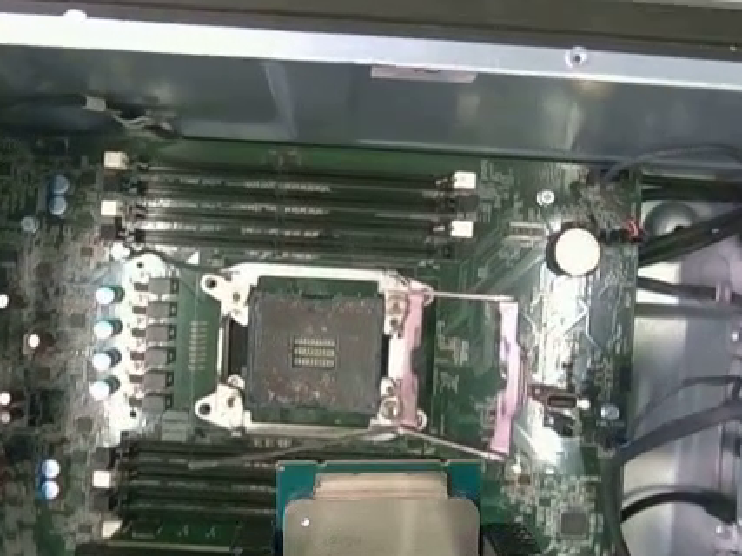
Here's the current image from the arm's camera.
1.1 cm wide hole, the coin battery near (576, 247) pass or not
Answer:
No.
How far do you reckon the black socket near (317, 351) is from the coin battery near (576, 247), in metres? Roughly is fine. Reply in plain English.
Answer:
The direct distance between the black socket near (317, 351) and the coin battery near (576, 247) works out to 0.12 m.
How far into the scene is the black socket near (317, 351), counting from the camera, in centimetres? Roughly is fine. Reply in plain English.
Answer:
The camera sees the black socket near (317, 351) at a depth of 30 cm.
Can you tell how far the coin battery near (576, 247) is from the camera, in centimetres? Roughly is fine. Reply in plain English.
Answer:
Relative to the camera, the coin battery near (576, 247) sits at a depth of 31 cm.
